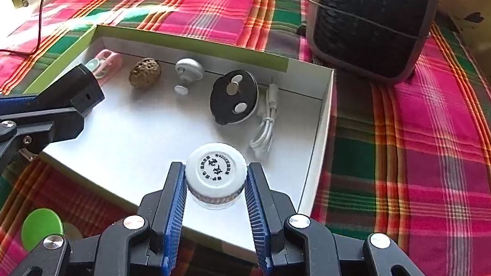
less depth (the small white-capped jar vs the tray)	The small white-capped jar
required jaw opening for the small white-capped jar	0.026 m
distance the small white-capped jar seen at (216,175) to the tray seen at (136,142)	0.111 m
